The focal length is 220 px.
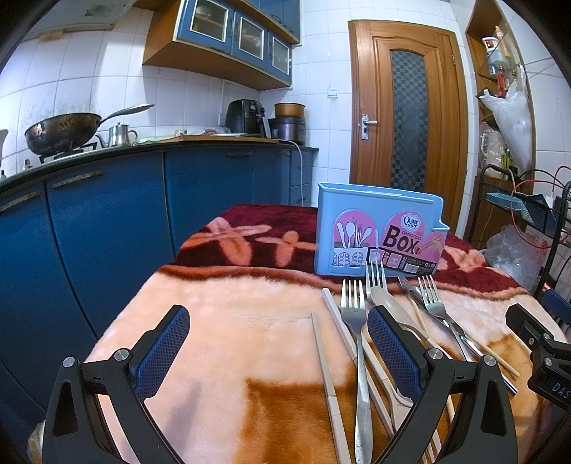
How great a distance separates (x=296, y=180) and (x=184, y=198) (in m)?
0.863

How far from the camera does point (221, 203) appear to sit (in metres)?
0.850

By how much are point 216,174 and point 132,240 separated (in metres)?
0.401

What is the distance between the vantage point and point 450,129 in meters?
0.992

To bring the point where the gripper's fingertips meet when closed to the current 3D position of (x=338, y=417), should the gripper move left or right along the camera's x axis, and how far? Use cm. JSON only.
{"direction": "right", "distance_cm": 3.5}

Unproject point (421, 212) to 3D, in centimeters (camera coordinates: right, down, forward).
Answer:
(17.0, -3.9, 22.7)

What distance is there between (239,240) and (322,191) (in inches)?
6.55

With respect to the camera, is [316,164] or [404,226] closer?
[404,226]

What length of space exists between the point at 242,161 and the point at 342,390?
929 millimetres

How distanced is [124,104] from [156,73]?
0.884ft

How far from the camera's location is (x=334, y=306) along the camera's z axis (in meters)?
0.198

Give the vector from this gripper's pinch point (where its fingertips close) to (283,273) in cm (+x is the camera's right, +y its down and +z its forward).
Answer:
(0.4, -0.1, 12.9)

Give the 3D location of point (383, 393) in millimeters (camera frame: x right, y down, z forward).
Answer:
(71, 103, 115)

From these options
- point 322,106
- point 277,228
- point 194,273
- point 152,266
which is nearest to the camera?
point 194,273

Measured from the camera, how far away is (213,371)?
0.446 feet

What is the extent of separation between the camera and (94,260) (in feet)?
1.450

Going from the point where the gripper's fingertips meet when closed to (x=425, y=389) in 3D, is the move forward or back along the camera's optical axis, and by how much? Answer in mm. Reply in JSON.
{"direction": "back", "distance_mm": 84}

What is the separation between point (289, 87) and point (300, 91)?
0.339 ft

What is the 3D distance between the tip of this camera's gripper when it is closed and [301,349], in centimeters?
5.7

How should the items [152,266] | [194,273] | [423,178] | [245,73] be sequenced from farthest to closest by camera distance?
[423,178] > [245,73] > [152,266] > [194,273]

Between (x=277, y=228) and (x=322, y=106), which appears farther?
(x=322, y=106)

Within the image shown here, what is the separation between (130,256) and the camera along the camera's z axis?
54.7cm

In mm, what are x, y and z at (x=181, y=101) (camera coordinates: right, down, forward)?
(-583, -838, 993)

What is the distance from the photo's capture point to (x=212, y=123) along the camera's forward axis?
1251 millimetres

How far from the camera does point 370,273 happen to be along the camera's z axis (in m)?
0.247

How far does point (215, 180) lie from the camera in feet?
2.609
